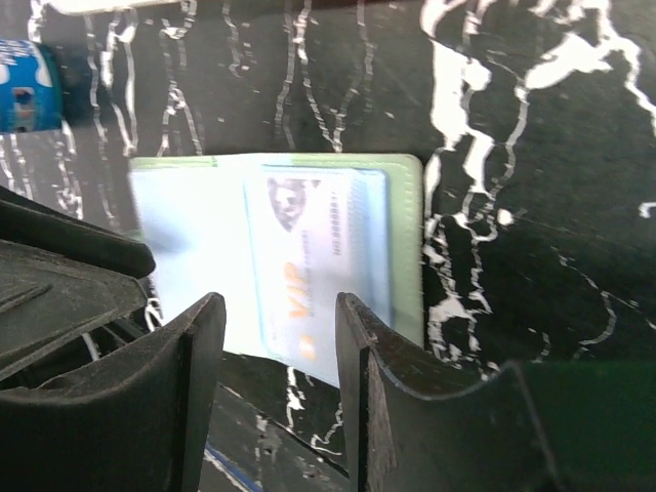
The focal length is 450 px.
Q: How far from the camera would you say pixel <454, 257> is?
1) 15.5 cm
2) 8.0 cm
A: 1
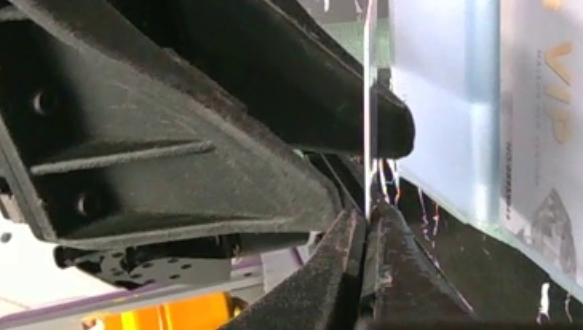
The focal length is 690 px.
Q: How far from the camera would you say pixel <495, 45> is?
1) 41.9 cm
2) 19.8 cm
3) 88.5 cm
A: 2
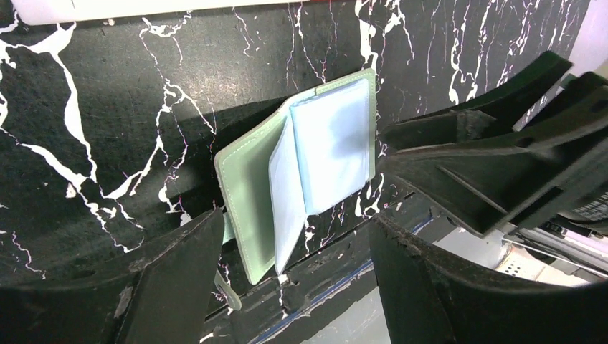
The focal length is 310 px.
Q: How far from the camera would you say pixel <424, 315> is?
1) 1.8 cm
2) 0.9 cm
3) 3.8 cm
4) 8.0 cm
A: 4
